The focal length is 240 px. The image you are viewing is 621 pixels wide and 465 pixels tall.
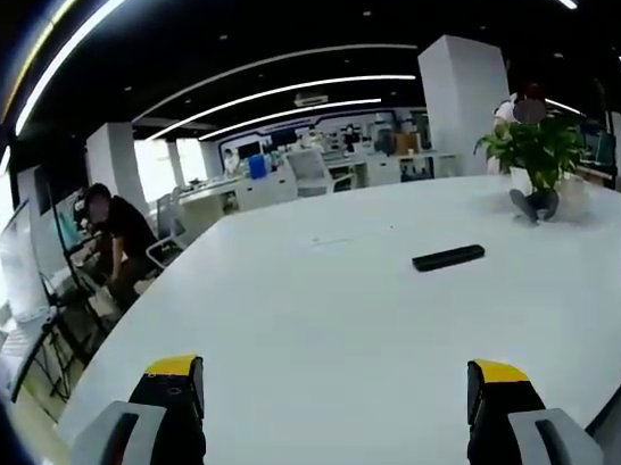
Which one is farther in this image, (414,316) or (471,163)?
(471,163)

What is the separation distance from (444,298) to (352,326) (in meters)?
0.14

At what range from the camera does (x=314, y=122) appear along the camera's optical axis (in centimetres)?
505.0

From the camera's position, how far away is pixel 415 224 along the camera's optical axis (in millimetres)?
587

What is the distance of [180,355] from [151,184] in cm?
455.5

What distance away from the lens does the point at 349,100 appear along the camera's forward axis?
4.81 meters

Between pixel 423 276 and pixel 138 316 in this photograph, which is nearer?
pixel 423 276

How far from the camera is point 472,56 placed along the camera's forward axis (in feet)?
5.85

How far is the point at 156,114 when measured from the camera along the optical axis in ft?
10.80

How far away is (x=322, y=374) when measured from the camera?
0.797 ft

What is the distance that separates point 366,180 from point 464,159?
122.3cm

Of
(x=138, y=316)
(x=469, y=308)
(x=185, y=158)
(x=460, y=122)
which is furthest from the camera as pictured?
(x=185, y=158)

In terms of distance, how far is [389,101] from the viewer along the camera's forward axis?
4765 mm

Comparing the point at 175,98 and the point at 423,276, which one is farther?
the point at 175,98

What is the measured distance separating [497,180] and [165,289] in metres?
1.38

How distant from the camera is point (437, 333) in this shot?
0.25 metres

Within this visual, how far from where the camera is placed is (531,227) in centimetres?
40.9

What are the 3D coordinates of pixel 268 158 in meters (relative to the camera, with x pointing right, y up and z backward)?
(-0.592, 1.023, -3.213)

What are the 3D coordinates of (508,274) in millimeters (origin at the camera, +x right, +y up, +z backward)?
(334, -70, -301)

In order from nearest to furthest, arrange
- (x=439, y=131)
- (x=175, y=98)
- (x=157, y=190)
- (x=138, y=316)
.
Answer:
1. (x=138, y=316)
2. (x=439, y=131)
3. (x=175, y=98)
4. (x=157, y=190)

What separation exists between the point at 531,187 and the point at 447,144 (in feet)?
8.41

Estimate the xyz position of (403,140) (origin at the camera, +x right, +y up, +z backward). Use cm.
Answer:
(112.6, 116.2, -268.2)

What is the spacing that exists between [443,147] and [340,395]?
3.31m
